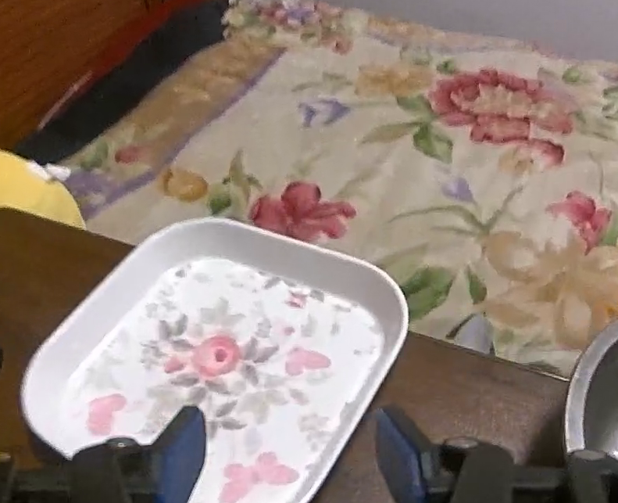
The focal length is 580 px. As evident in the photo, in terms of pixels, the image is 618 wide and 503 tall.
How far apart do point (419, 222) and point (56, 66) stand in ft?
2.360

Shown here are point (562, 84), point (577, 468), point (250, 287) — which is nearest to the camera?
point (577, 468)

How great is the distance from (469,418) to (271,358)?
92 mm

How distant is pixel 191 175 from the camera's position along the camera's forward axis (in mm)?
822

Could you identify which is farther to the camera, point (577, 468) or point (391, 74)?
point (391, 74)

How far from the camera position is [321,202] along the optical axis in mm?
779

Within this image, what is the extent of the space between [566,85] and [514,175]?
363 millimetres

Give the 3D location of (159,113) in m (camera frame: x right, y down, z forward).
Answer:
(-0.251, -0.236, 0.935)

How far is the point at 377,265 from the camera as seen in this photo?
67.1 centimetres

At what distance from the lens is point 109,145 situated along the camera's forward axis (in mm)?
871

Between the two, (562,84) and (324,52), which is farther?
(324,52)

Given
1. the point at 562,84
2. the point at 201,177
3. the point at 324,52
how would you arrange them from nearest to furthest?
the point at 201,177, the point at 562,84, the point at 324,52

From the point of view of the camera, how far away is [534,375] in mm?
238

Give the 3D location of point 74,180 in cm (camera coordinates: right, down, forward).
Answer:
(-34.7, -10.9, 80.4)

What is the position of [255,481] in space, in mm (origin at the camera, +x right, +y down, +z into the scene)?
(-21, 90, 212)

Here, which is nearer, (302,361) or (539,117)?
(302,361)

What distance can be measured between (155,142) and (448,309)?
1.730ft

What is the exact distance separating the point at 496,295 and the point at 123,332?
0.468 metres

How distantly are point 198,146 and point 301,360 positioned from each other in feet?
2.213

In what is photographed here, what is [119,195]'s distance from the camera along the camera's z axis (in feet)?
2.591

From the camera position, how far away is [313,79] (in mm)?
1030

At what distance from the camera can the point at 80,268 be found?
0.323 meters

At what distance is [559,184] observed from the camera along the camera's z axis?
0.765 metres
